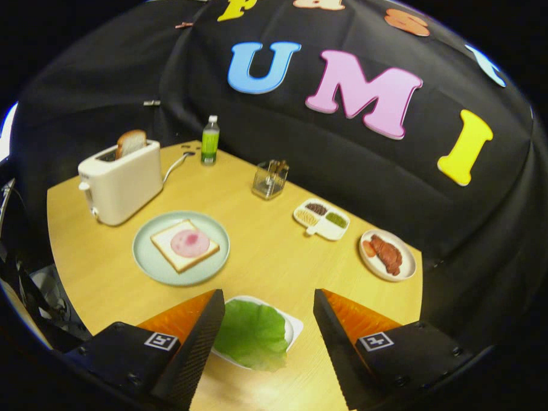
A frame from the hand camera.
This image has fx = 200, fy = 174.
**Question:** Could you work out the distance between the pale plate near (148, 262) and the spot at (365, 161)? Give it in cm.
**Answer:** Somewhere around 67.9cm.

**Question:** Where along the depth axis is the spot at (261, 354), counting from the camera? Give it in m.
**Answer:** Its depth is about 0.206m.

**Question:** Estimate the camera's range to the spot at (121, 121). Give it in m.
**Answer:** 0.761m or so.

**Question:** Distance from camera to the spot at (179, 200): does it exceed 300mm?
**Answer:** yep

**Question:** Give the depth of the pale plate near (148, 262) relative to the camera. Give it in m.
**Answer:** The pale plate near (148, 262) sits about 0.303m away.

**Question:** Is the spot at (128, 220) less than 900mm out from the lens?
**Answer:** yep

